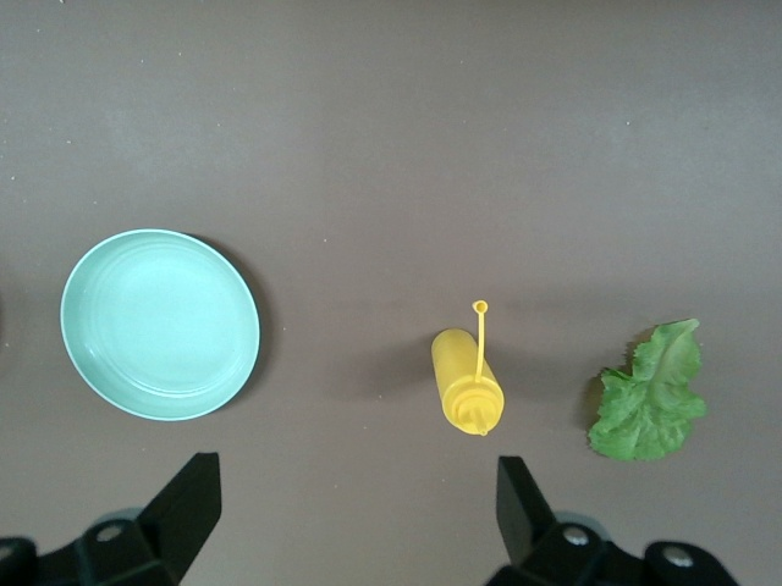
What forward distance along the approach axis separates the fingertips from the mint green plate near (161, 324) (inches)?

13.0 in along the approach axis.

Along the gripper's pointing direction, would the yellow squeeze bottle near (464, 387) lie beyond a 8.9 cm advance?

yes

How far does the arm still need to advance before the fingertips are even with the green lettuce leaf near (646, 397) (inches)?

12.9 in along the approach axis.

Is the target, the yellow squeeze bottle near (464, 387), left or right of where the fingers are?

That's right.

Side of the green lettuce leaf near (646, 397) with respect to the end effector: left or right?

Hmm, right.

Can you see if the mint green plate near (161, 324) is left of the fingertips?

yes

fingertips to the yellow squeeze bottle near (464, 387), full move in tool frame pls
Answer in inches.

It's 2.6 in to the right, 1.3 in down and 7.5 in forward.

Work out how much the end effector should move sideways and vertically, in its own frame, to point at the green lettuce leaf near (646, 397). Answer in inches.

The sideways and vertical offset from the gripper's axis to the green lettuce leaf near (646, 397) is 11.2 in to the right and 3.5 in down.

